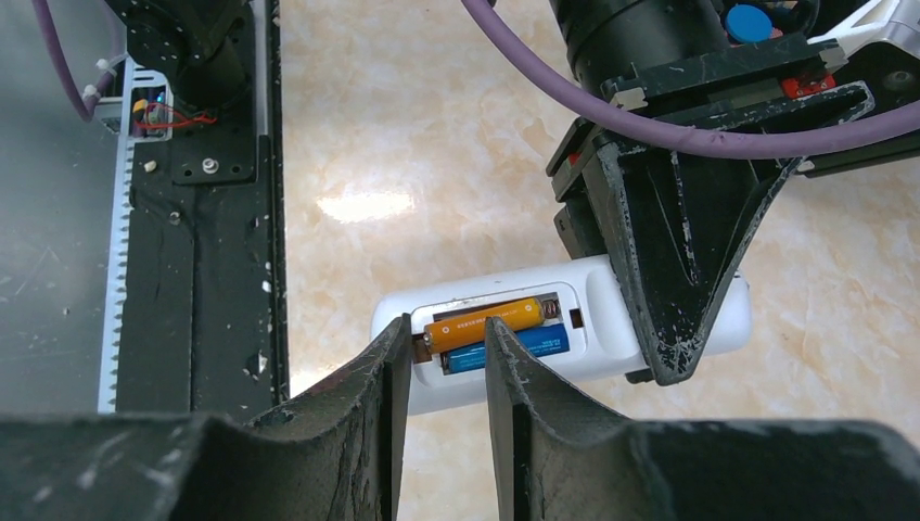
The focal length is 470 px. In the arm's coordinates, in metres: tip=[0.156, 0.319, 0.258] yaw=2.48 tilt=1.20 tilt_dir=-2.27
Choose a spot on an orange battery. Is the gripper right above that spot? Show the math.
Orange battery: pixel (455, 331)
Going straight down, the gripper lands at: (445, 332)
Error right in the image ~ 0.003 m
Error up in the image ~ 0.001 m
Image right, in the arm's axes = (cos(yaw), sin(yaw)) = (cos(2.48), sin(2.48)) = (-0.789, 0.614)
Image up, in the arm's axes = (-sin(yaw), cos(yaw)) = (-0.614, -0.789)
Move = error right * image right + error up * image up = 0.003 * (-0.789, 0.614) + 0.001 * (-0.614, -0.789) = (-0.003, 0.001) m
New position = tip + move = (0.156, 0.319) + (-0.003, 0.001) = (0.153, 0.320) m
Length of the move = sqrt((-0.003)**2 + 0.001**2) = 0.003 m
Lined up (within 0.02 m)? 0.003 < 0.02, so yes
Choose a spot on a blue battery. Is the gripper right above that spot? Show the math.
Blue battery: pixel (545, 341)
Going straight down, the gripper lands at: (445, 332)
Error right in the image ~ 0.034 m
Error up in the image ~ -0.001 m
Image right, in the arm's axes = (cos(yaw), sin(yaw)) = (cos(2.48), sin(2.48)) = (-0.789, 0.614)
Image up, in the arm's axes = (-sin(yaw), cos(yaw)) = (-0.614, -0.789)
Move = error right * image right + error up * image up = 0.034 * (-0.789, 0.614) + (-0.001) * (-0.614, -0.789) = (-0.026, 0.022) m
New position = tip + move = (0.156, 0.319) + (-0.026, 0.022) = (0.130, 0.341) m
Length of the move = sqrt((-0.026)**2 + 0.022**2) = 0.034 m
Lined up (within 0.02 m)? 0.034 >= 0.02, so no
